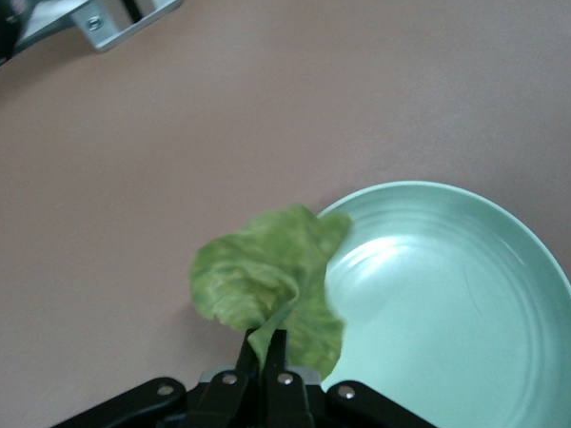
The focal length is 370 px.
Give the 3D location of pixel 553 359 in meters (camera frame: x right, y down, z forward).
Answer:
(0.162, 0.088, 0.217)

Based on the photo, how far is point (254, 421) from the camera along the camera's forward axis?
117mm

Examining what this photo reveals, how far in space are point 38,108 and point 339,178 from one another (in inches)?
9.46

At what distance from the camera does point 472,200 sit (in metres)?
0.235

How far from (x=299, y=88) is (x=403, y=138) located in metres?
0.090

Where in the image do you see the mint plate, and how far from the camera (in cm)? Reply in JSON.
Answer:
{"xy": [457, 304], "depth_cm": 23.5}

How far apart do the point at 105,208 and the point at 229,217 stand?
0.297 ft

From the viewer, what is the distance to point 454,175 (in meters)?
0.272

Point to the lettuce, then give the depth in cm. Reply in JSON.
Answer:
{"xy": [267, 286], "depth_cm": 15.9}

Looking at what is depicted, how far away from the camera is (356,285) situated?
0.786 feet

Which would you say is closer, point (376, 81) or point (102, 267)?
point (102, 267)

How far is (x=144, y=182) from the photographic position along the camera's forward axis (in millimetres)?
271

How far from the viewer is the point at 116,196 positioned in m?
0.268

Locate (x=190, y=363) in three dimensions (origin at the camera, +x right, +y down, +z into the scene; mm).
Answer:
(-61, 97, 235)

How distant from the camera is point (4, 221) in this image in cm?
26.4

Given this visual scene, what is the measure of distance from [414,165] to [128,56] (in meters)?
0.244

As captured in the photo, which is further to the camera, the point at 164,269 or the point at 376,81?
the point at 376,81

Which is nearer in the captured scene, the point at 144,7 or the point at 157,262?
the point at 157,262

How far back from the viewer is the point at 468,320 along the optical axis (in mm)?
232
